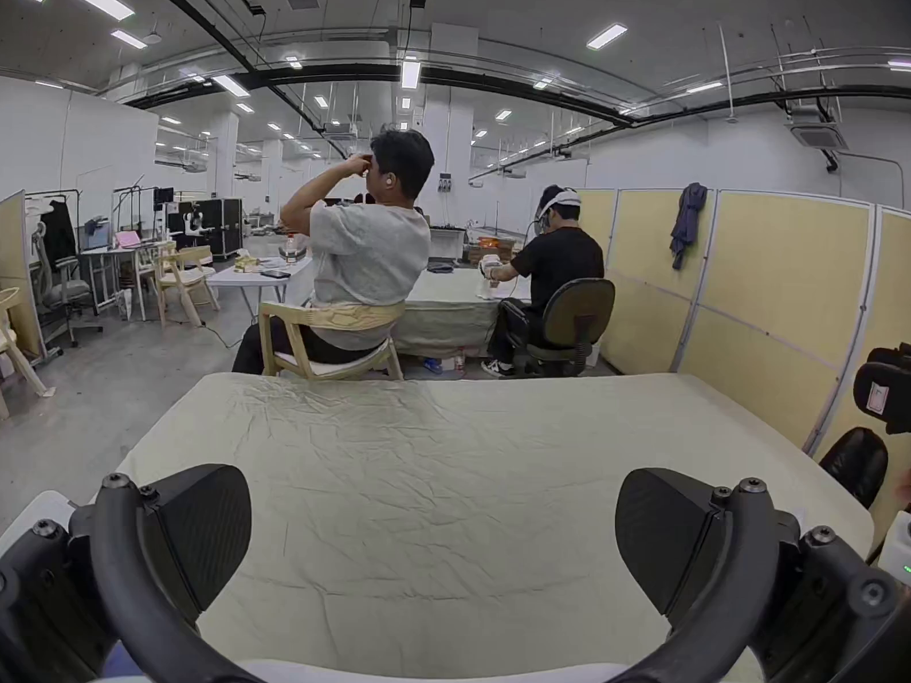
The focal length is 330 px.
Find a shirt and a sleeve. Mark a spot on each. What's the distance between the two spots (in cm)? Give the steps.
Shirt: at (564, 255), depth: about 150.3 cm
Sleeve: at (338, 231), depth: about 93.5 cm
Gap across the image: about 91.7 cm
Depth gap = 150.3 - 93.5 = 56.8 cm
Distance = sqrt(gap across the image^2 + depth gap^2) = sqrt(91.7^2 + 56.8^2) = 107.9 cm
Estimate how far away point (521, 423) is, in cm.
85.7
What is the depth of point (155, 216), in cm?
346.4
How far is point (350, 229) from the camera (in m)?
0.95
